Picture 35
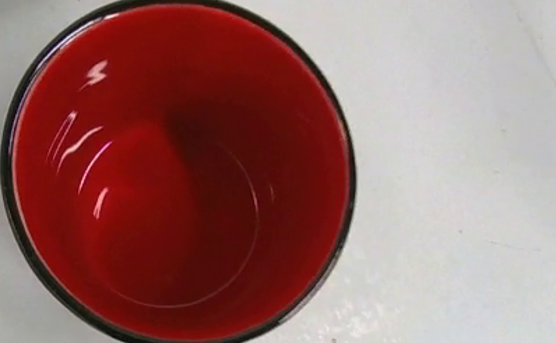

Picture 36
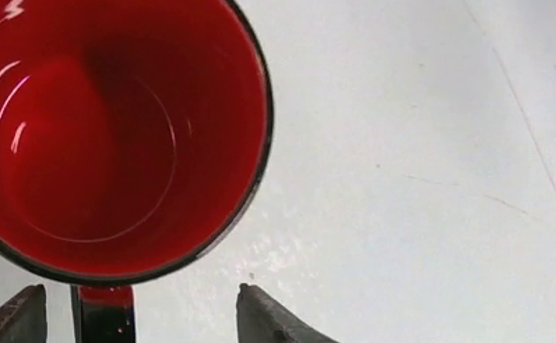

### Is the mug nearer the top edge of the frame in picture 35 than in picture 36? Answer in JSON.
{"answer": "no"}

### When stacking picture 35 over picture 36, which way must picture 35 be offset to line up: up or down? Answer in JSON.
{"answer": "up"}

